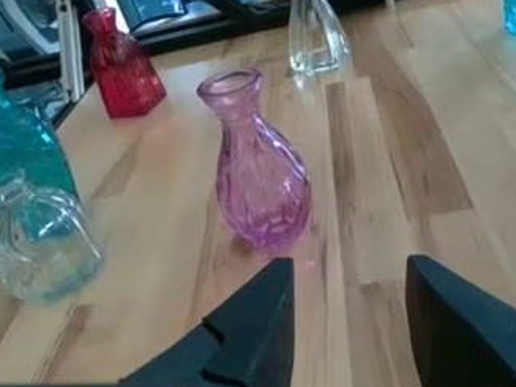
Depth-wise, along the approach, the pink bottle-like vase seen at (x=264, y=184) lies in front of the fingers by 19.3 cm.
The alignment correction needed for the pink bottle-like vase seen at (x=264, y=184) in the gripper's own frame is 3.4 cm to the left and 4.9 cm down.
